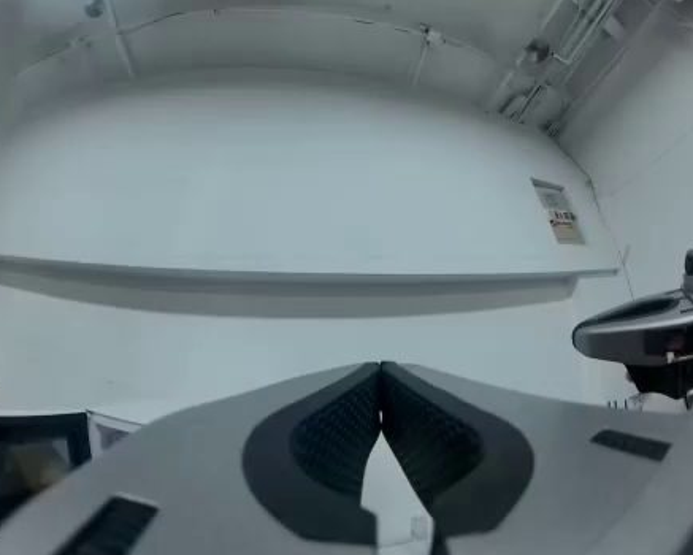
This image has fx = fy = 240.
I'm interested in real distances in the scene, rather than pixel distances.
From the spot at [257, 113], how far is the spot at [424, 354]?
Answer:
About 64.8 inches.
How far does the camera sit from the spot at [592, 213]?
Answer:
About 56.2 inches.
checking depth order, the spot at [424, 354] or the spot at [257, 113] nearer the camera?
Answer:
The spot at [424, 354].
